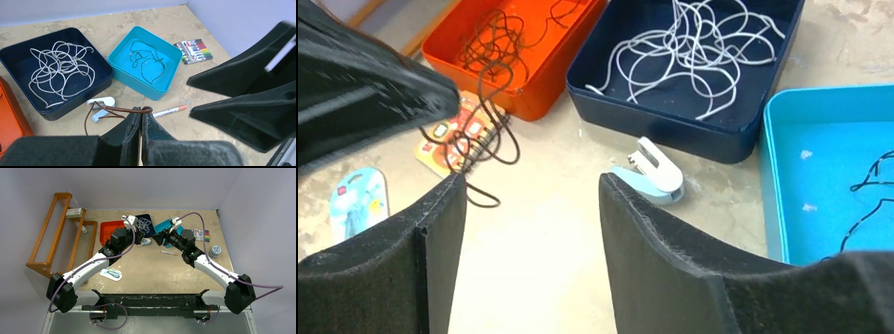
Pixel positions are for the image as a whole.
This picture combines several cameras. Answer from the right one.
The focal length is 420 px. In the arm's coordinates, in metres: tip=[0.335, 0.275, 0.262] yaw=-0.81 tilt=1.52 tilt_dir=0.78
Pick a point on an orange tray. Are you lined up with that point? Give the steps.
Orange tray: pixel (544, 98)
Spot straight below the gripper: (635, 319)
Error right in the image ≈ -0.064 m
Error up in the image ≈ 0.233 m
Image right, in the arm's axes = (cos(yaw), sin(yaw)) = (cos(-0.81), sin(-0.81)) = (0.689, -0.724)
Image up, in the arm's axes = (-sin(yaw), cos(yaw)) = (0.724, 0.689)
Move = error right × image right + error up × image up = -0.064 × (0.689, -0.724) + 0.233 × (0.724, 0.689) = (0.125, 0.207) m
New position = tip + move = (0.335, 0.275) + (0.125, 0.207) = (0.460, 0.482) m
Length of the move = √(0.125² + 0.207²) = 0.242 m
Lined up (within 0.02 m)? 0.242 ≥ 0.02, so no
